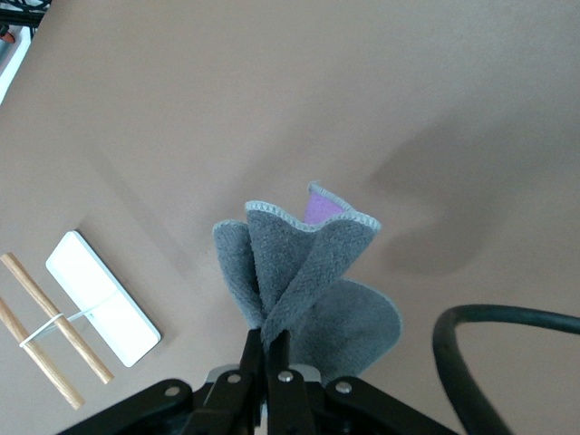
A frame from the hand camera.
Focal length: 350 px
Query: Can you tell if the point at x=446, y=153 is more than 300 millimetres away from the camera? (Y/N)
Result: Y.
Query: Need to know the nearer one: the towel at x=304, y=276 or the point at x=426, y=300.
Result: The towel at x=304, y=276, it seems.
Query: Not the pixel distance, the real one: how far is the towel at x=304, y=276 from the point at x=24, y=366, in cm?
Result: Around 78.9 centimetres.
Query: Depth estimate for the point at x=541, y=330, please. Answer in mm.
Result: Looks like 378 millimetres.
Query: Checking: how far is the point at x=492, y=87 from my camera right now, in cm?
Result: It's about 34.9 centimetres away.
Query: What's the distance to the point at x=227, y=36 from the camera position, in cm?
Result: Maybe 42.8 centimetres.
